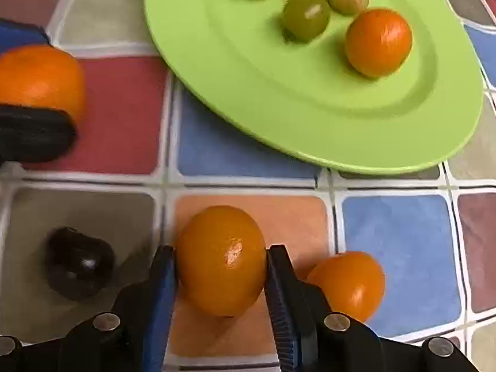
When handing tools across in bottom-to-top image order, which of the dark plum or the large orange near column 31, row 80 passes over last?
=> the large orange
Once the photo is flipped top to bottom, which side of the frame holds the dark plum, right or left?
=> left
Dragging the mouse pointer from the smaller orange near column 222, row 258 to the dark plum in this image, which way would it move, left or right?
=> left
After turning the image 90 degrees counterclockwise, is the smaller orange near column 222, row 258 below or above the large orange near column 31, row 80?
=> above
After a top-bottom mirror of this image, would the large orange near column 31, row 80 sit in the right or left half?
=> left
